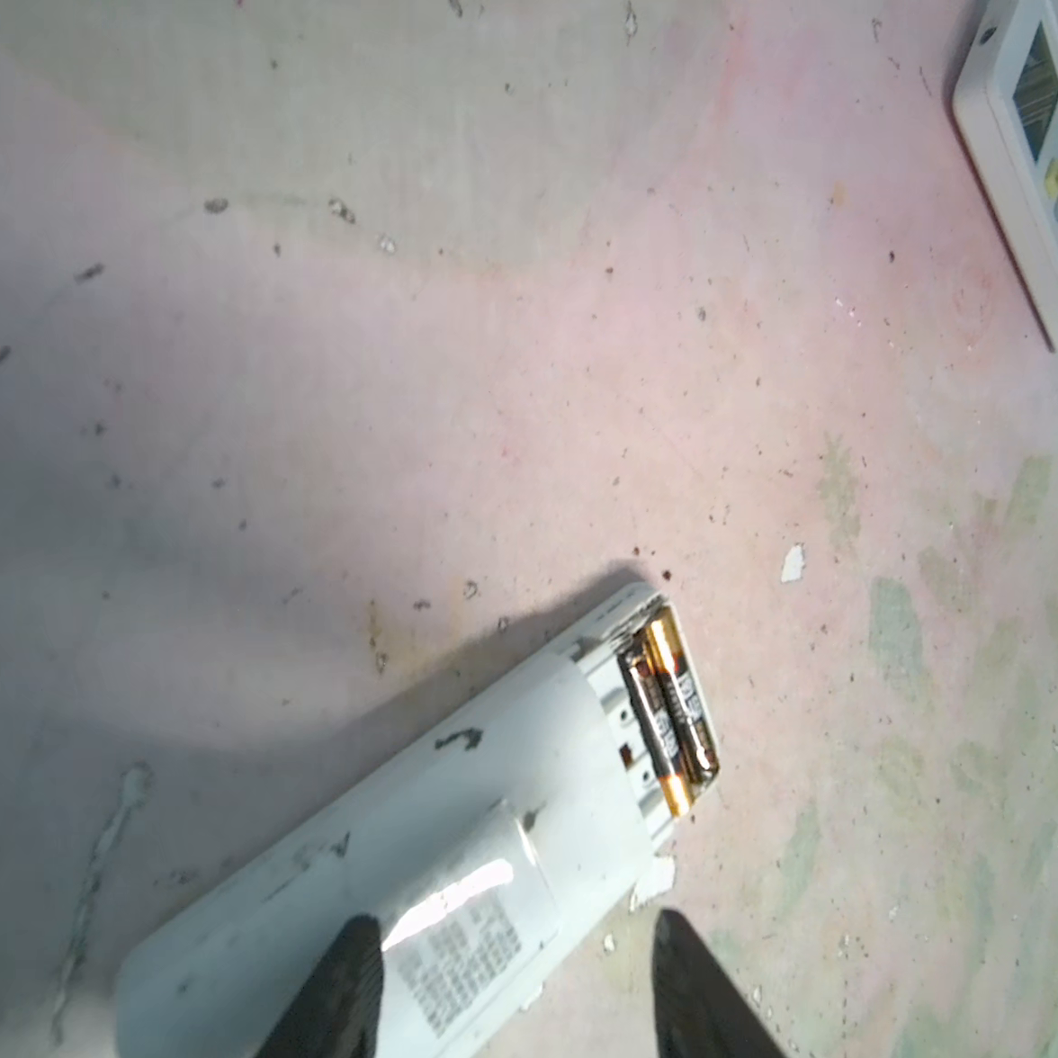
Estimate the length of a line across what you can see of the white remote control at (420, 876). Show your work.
True size ≈ 5.3 cm
Opposite edges: (354, 786), (518, 1010)
Size in pixels = √((518 - 354)² + (1010 - 786)²) = 278 px
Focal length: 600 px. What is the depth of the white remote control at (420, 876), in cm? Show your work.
Depth = focal length · true size / size in pixels = 600 · 5.3 / 278 = 11.4 cm
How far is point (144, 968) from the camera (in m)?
0.094
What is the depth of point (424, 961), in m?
0.107
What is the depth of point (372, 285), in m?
0.114
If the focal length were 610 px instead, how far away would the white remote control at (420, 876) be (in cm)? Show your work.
Depth = focal length · true size / size in pixels = 610 · 5.3 / 278 = 11.6 cm
